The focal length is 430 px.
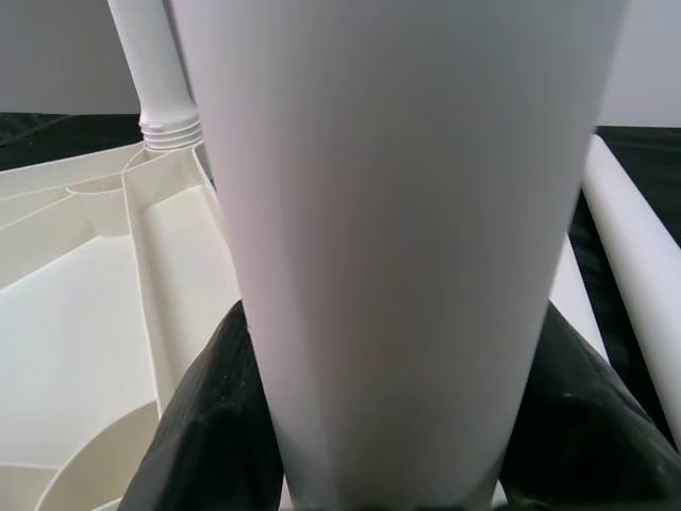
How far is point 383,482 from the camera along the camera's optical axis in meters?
0.059

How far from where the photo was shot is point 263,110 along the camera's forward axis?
0.156 ft

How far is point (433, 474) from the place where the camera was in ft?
0.191

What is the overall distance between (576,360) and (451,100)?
0.041m

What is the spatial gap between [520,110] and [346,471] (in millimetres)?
51

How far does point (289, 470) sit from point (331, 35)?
61 mm

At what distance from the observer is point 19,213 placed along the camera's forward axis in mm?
274

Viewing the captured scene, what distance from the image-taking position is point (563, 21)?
1.63 inches

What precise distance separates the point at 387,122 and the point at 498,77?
0.040ft

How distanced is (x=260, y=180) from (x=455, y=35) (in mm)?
27

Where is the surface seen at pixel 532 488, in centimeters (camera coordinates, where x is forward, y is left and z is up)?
(6.0, -2.7, -3.4)

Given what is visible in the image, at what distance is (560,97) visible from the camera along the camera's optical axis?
0.046 metres

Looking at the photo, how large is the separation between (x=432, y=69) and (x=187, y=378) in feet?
0.171

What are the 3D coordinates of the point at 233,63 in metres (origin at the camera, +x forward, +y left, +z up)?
(0.046, 0.012, 0.020)

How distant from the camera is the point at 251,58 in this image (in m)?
0.045

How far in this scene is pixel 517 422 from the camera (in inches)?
2.39

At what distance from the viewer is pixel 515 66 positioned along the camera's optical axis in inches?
1.72

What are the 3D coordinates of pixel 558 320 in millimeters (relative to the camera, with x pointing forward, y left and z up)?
(66, -34, -11)
